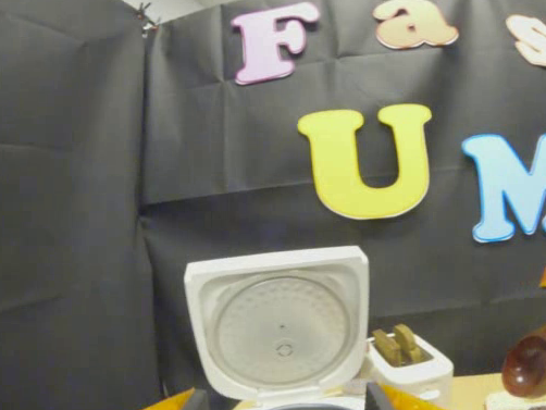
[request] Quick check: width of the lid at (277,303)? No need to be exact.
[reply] 256 millimetres
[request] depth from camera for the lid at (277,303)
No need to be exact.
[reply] 478 millimetres
